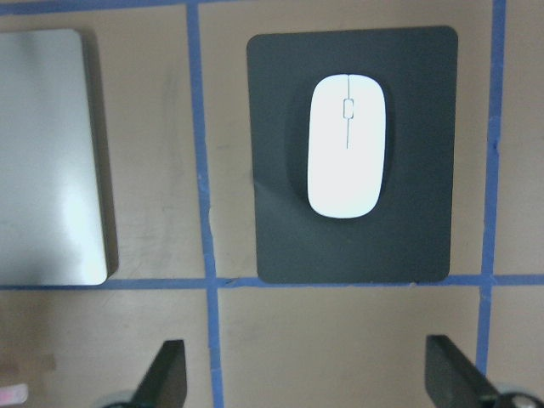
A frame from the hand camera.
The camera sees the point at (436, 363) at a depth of 135 mm.
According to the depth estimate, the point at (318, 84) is 305 mm from the camera.
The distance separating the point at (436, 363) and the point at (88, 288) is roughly 319 mm.
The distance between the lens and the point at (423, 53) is 310 mm.
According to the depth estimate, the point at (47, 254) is 348 mm from the camera.
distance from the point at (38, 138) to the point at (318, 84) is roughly 237 mm
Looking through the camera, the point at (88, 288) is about 360 mm away.
